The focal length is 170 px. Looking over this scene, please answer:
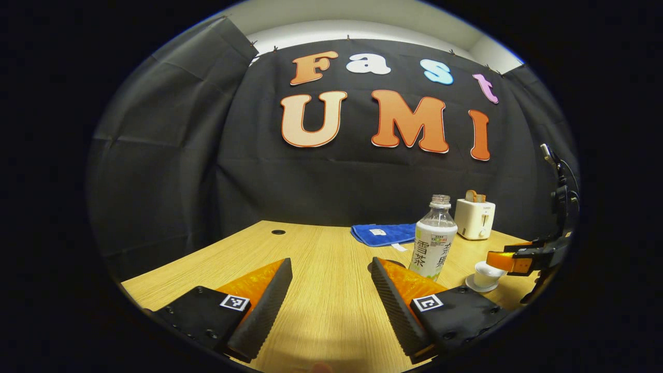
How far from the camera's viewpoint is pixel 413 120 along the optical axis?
605mm

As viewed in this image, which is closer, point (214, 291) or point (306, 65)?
point (214, 291)

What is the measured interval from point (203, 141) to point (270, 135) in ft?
1.076

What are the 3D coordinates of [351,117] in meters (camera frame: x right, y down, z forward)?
(0.086, -0.351, 0.643)

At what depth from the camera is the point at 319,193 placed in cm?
71.8

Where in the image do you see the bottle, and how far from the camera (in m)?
[434, 239], 0.168 m

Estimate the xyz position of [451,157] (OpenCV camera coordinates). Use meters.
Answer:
(0.563, -0.170, 0.614)

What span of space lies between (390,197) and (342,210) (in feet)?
0.723

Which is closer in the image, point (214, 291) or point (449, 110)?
point (214, 291)

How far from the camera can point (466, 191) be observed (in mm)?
588

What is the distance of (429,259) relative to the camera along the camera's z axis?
0.557ft

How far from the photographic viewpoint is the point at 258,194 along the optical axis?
2.444 feet

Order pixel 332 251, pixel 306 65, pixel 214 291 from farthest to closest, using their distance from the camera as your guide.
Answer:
pixel 306 65, pixel 332 251, pixel 214 291

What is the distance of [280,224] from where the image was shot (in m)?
0.734

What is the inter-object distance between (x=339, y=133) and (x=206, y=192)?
0.685 m

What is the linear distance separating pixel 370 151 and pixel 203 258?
0.730 meters

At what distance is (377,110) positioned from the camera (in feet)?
2.036

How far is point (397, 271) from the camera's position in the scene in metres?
0.118

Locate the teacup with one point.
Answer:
(486,277)
